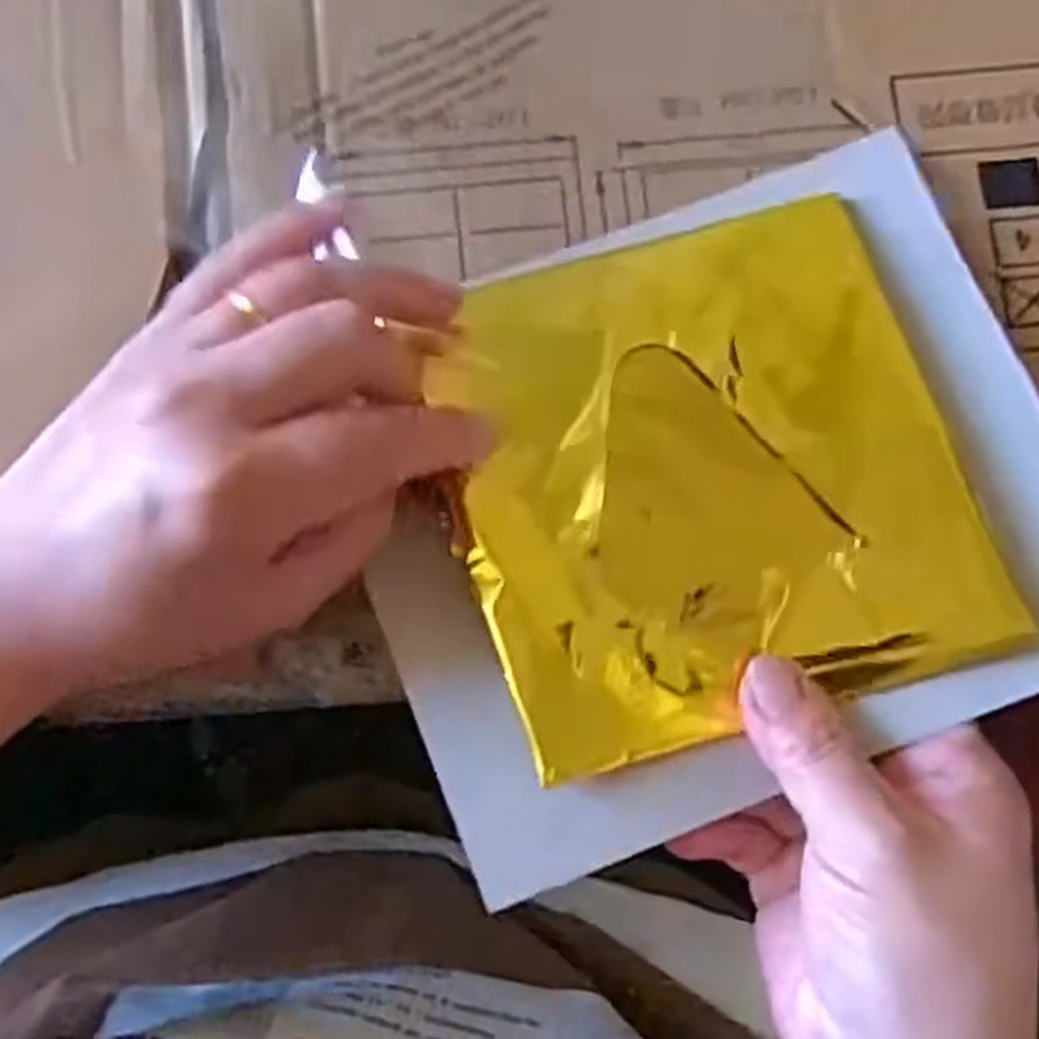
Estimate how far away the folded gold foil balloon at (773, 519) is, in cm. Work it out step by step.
Edge pixels: (458, 554), (939, 408)
True span ≈ 13.4 cm
Span in the image = √((939 − 458)² + (554 − 408)²) = 503 px
Focal length ≈ 1100 px
Depth = focal length × true span / span in the image = 1100 × 13.4 / 503 = 29.3 cm
